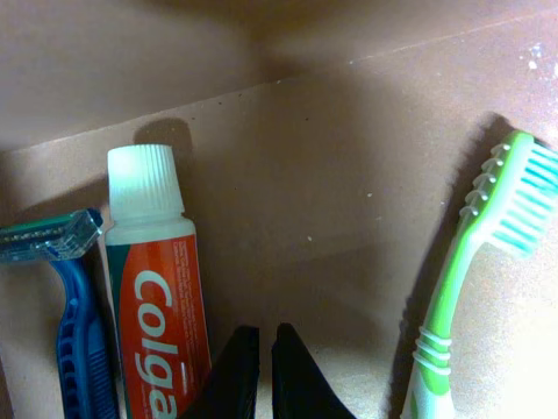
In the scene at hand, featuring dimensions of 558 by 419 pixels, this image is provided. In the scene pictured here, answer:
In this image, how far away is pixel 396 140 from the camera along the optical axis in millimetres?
110

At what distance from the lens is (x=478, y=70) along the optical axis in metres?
0.11

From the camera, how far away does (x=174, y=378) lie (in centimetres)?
8.5

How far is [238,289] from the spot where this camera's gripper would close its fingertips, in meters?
0.02

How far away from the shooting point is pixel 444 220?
4.30 inches

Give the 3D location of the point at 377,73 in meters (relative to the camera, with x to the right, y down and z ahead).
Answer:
(0.028, -0.039, 0.110)

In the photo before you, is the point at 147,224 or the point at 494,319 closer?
the point at 147,224

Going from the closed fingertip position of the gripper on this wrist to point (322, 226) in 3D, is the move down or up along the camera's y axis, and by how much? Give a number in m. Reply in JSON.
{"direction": "up", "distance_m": 0.029}

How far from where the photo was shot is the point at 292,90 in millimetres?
109

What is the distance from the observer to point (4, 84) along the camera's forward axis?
6.9 cm

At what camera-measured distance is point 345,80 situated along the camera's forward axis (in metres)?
0.11

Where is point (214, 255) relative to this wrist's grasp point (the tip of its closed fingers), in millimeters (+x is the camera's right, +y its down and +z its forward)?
(-12, -21, 11)

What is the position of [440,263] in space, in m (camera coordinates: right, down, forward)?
(0.045, 0.015, 0.109)

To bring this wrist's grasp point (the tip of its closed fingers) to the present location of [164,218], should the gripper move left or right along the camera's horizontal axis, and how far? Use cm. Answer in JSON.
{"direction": "left", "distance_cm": 2.1}

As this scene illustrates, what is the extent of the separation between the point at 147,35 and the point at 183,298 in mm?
56

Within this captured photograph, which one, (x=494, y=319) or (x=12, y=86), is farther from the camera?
(x=494, y=319)

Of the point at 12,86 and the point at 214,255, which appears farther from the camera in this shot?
the point at 214,255

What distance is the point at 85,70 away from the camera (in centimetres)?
7.3

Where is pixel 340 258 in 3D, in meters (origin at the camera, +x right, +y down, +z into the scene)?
(0.017, 0.014, 0.108)

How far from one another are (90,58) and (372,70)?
0.248ft

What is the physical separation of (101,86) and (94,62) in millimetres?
11

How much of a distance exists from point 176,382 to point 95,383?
1.01 inches

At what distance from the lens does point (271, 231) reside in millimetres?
107

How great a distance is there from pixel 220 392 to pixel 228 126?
71mm

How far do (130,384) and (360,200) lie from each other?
76 millimetres
